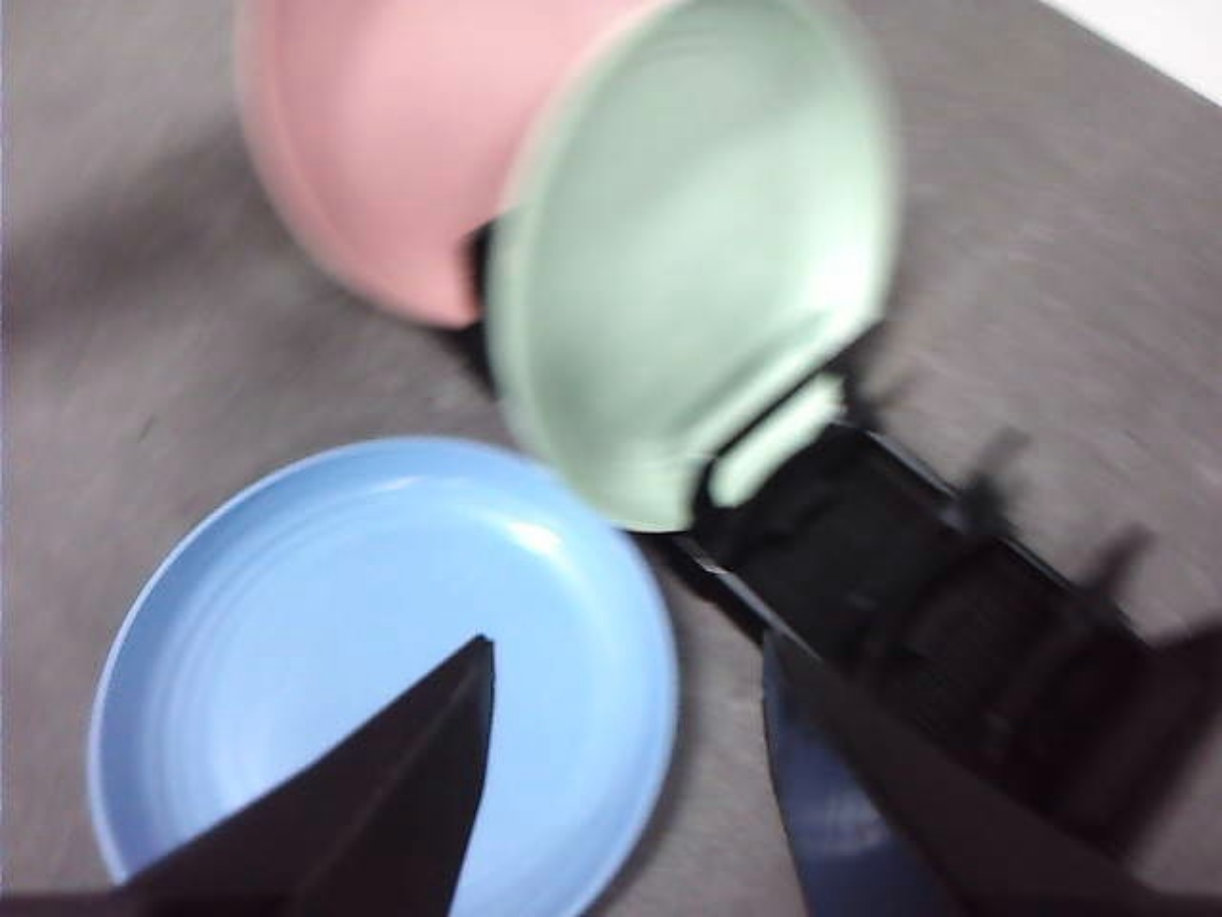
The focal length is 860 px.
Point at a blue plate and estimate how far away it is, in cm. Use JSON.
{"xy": [358, 564], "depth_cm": 34.3}
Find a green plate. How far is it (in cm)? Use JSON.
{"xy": [694, 249], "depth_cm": 34.2}
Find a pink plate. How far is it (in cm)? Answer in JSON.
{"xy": [388, 109], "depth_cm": 34.6}
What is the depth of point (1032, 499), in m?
0.39
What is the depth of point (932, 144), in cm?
50.9
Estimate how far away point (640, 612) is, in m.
0.33
